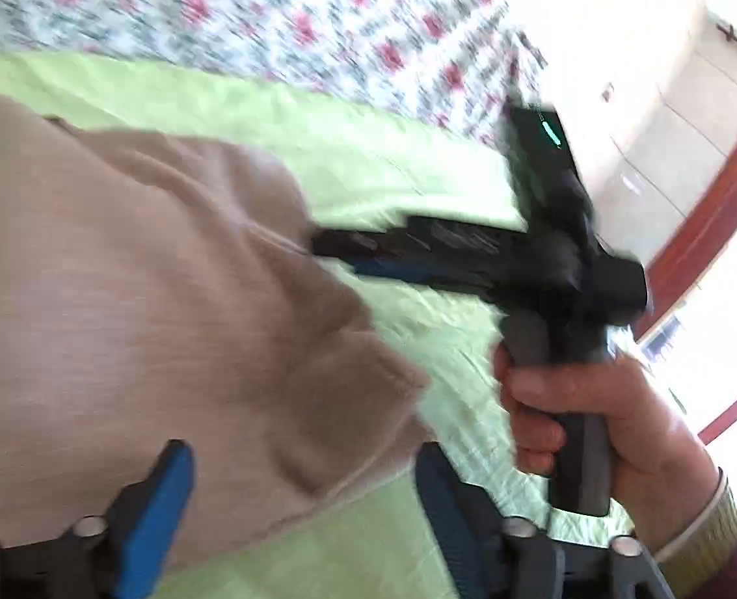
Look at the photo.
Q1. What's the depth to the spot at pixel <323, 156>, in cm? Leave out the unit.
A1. 43.3

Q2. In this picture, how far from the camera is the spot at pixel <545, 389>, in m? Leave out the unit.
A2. 0.154

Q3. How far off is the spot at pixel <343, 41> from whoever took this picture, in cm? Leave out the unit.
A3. 48.1

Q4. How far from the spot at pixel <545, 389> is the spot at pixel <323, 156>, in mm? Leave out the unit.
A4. 364

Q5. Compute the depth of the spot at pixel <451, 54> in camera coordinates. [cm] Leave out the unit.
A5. 59.5

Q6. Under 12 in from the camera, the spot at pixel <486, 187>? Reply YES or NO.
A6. NO

